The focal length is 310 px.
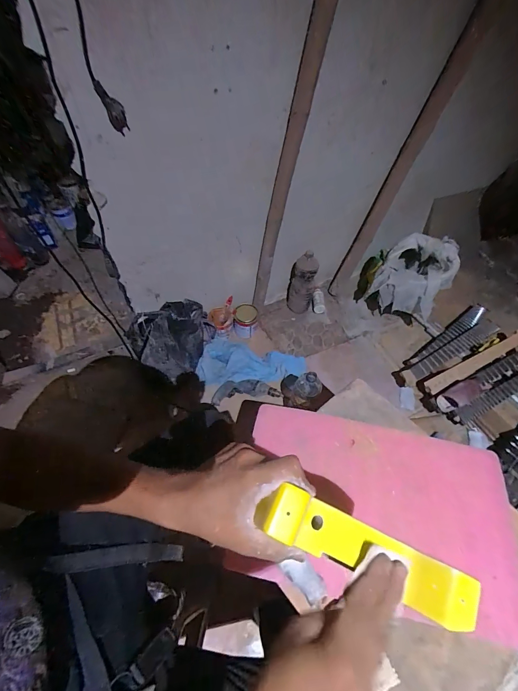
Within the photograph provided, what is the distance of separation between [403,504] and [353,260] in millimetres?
1108

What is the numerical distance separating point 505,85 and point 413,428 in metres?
1.158

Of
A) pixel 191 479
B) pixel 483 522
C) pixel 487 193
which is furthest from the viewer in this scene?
pixel 487 193

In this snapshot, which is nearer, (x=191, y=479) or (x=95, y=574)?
(x=191, y=479)

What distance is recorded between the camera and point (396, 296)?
1305 millimetres

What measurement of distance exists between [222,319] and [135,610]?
1.032 m

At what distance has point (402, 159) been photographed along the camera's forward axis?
1148 mm

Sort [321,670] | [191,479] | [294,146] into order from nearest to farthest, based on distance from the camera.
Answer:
1. [321,670]
2. [191,479]
3. [294,146]

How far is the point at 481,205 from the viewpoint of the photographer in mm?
1512

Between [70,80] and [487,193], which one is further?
[487,193]

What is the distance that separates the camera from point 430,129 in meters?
1.076

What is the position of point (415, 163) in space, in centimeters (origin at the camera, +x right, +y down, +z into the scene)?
(57.3, -66.7, 115.9)

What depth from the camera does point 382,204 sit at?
1.291 m

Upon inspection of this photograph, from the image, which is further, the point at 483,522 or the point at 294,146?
the point at 294,146

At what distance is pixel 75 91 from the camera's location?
0.667 metres

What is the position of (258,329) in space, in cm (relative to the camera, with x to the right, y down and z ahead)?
(-0.4, -7.0, 136.3)

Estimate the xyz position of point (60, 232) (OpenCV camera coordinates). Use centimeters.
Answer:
(-103.2, -58.4, 162.5)

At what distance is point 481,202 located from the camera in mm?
1502

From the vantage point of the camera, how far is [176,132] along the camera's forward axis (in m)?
1.008

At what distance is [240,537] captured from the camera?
0.924 ft

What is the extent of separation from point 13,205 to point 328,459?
1.824 m

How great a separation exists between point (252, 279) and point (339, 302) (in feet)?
1.528

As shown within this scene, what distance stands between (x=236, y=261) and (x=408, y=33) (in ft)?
2.536
